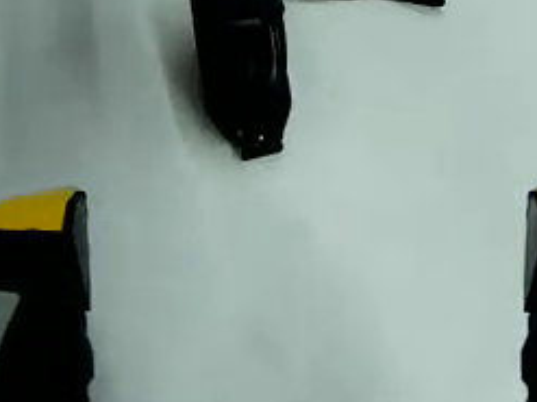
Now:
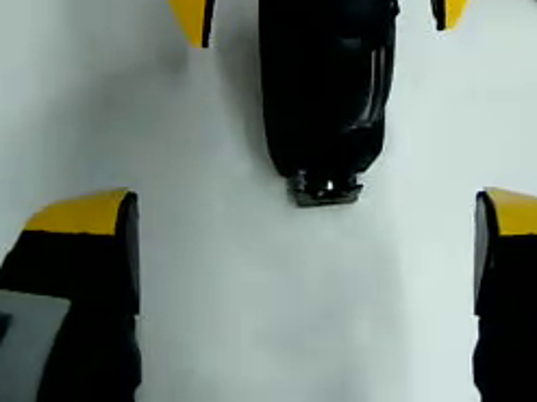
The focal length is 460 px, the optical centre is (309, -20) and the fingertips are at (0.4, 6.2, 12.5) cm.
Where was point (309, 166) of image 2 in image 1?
[243, 130]
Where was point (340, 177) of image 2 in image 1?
[268, 132]
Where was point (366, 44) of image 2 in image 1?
[264, 23]
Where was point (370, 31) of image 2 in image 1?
[266, 15]
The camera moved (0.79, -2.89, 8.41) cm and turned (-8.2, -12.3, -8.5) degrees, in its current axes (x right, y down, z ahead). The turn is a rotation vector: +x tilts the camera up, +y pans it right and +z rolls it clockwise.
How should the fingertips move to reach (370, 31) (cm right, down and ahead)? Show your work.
Same point in image 1: (266, 15)
Lens distortion: small
Without the rotation = (266, 15) rotated by (8.2, 12.3, 8.5) degrees = (365, -50)
Shift in y = -50 - 31 = -81 px
Pixels from centre = -50 - (-20) = -30 px
Depth = (focal length × move down - pixels from centre × move ahead) / shift = (460 × (-2.89) - (-30) × 8.41) / (-81) = (-1329.4 - (-252.3)) / (-81) = -1077.1 / (-81) = 13.3 cm
Right of the camera = (x - centre x) × depth / focal length = (370 - 309) × 13.3 / 460 = 1.8 cm
Down from the camera = (y - centre y) × depth / focal length = (31 - (-20)) × 13.3 / 460 = 1.5 cm
From the fingertips = (right, down, depth) - fingertips = (1.8, 1.5, 13.3) - (0.4, 6.2, 12.5) = (1.4, -4.7, 0.8) cm
Would closing now pinch that exact spot? no
